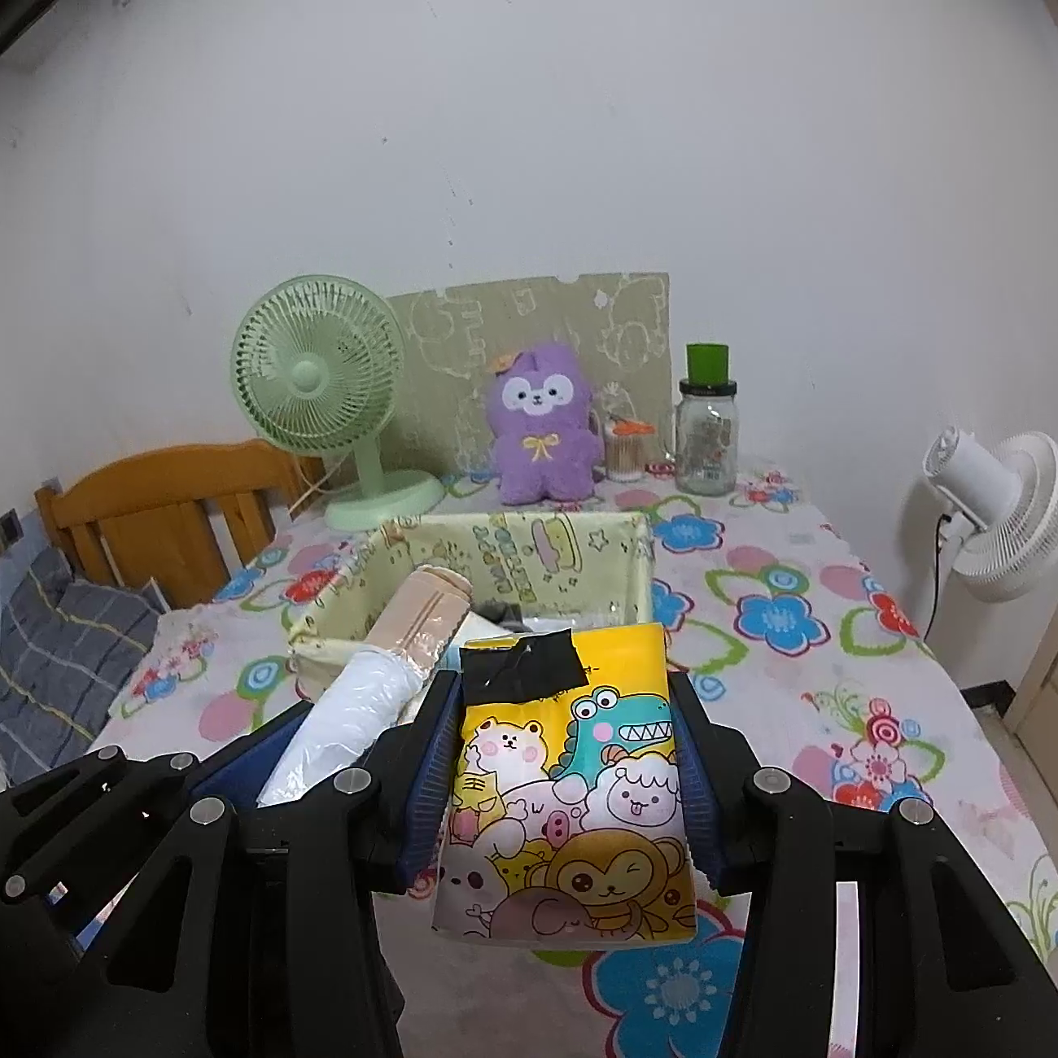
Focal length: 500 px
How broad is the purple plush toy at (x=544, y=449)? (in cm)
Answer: Approx. 12.3 cm
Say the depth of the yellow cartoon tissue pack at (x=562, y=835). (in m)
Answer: Approx. 0.086 m
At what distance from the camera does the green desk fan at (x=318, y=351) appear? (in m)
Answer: Approx. 0.456 m
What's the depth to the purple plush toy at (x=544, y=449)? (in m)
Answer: Approx. 0.595 m
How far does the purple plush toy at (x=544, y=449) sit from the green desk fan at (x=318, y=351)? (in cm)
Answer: Approx. 29.0 cm
